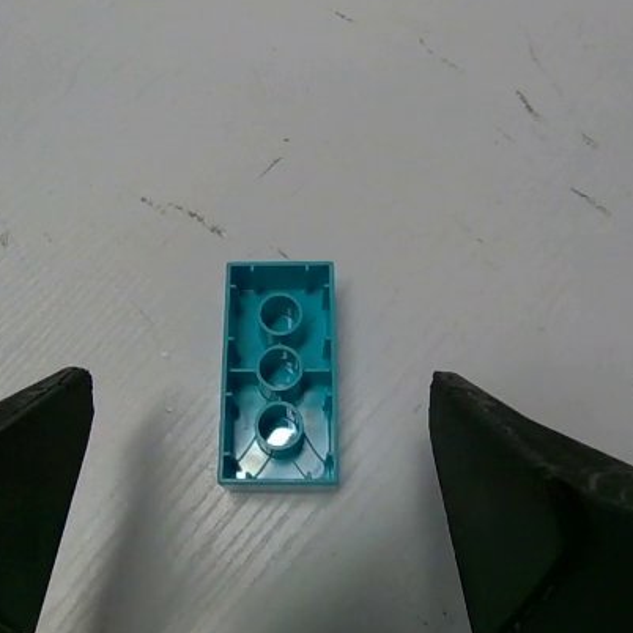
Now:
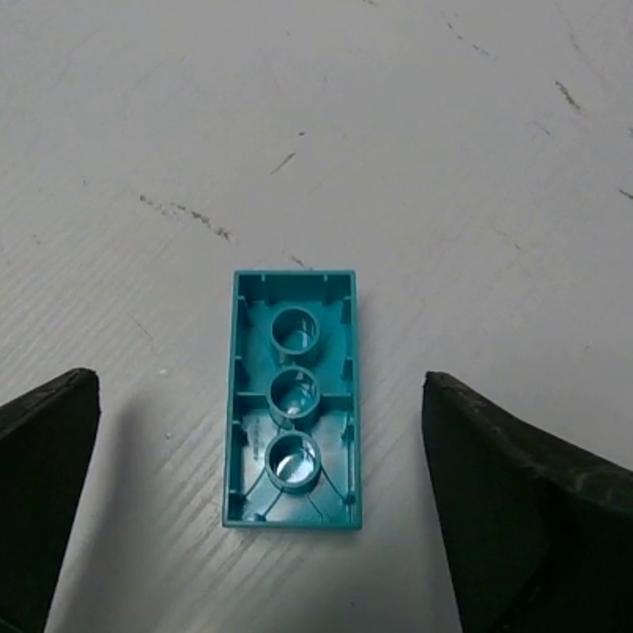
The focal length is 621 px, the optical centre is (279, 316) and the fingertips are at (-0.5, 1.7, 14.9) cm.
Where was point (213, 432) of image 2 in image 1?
[209, 406]
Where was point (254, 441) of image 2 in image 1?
[245, 413]
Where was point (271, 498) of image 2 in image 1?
[261, 462]
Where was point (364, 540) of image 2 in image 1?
[344, 498]
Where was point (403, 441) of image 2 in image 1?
[379, 413]
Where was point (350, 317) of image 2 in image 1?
[329, 302]
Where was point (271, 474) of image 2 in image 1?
[260, 441]
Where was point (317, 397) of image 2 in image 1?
[300, 372]
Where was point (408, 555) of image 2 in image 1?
[383, 510]
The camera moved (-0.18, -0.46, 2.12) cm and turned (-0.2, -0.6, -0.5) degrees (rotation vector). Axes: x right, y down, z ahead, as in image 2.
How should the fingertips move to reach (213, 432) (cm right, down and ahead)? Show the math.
Match in image 1: (209, 406)
Lens distortion: small
Corrected for the turn = (209, 406) rotated by (0.2, 0.6, 0.5) degrees = (215, 403)
Shift in y = 403 − 432 = -29 px
Pixels from centre = 403 − 316 = 87 px
Depth = (focal length × move down − pixels from centre × move ahead) ÷ shift = (621 × (-0.46) − 87 × 2.12) ÷ (-29) = (-285.66 − 184.44) ÷ (-29) = -470.1 ÷ (-29) = 16.2 cm
Right of the camera = (x − centre x) × depth ÷ focal length = (213 − 279) × 16.2 ÷ 621 = -1.7 cm
Down from the camera = (y − centre y) × depth ÷ focal length = (432 − 316) × 16.2 ÷ 621 = 3.0 cm
Offset = (right, down, depth) − fingertips = (-1.7, 3.0, 16.2) − (-0.5, 1.7, 14.9) = (-1.2, 1.3, 1.3) cm
Would closing now pinch that exact spot? no
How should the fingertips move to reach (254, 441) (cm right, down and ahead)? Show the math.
Match in image 1: (245, 413)
Lens distortion: small
Corrected for the turn = (245, 413) rotated by (0.2, 0.6, 0.5) degrees = (251, 410)
Shift in y = 410 − 441 = -31 px
Pixels from centre = 410 − 316 = 94 px
Depth = (focal length × move down − pixels from centre × move ahead) ÷ shift = (621 × (-0.46) − 94 × 2.12) ÷ (-31) = (-285.66 − 199.28) ÷ (-31) = -484.94 ÷ (-31) = 15.6 cm
Right of the camera = (x − centre x) × depth ÷ focal length = (254 − 279) × 15.6 ÷ 621 = -0.6 cm
Down from the camera = (y − centre y) × depth ÷ focal length = (441 − 316) × 15.6 ÷ 621 = 3.1 cm
Offset = (right, down, depth) − fingertips = (-0.6, 3.1, 15.6) − (-0.5, 1.7, 14.9) = (-0.1, 1.4, 0.7) cm
Would closing now pinch that exact spot? maybe
